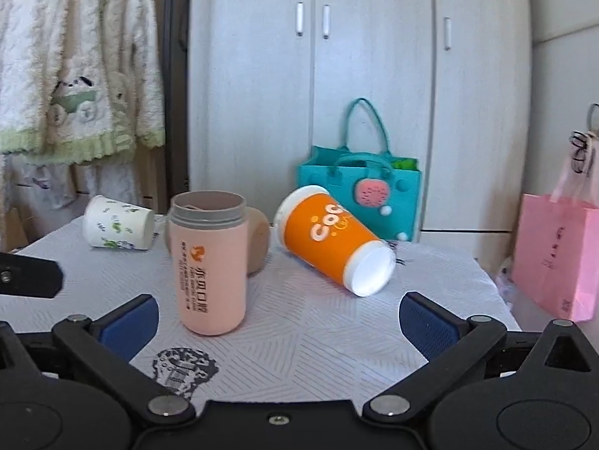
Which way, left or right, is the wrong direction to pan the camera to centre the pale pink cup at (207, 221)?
right
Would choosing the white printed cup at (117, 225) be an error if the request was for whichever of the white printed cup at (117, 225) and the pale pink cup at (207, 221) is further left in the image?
no
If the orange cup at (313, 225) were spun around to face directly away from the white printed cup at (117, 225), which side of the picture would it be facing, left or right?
right
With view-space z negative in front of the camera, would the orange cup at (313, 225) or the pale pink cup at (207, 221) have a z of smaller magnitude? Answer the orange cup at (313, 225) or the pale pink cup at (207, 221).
the pale pink cup
